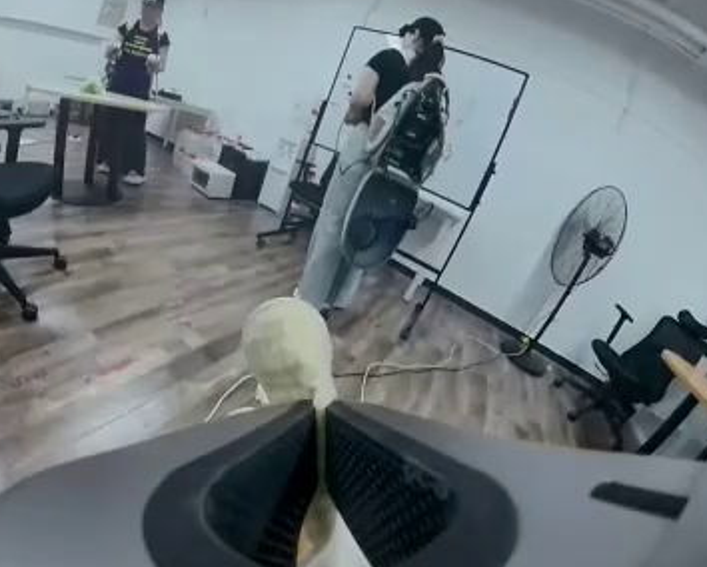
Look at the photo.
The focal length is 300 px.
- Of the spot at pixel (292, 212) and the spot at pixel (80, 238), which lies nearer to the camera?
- The spot at pixel (80, 238)
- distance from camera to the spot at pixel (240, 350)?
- About 3.9ft
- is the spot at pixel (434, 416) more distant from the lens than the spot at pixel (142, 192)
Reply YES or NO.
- NO
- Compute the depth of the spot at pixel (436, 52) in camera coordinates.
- About 3.8ft
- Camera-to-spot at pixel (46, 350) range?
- About 2.4ft
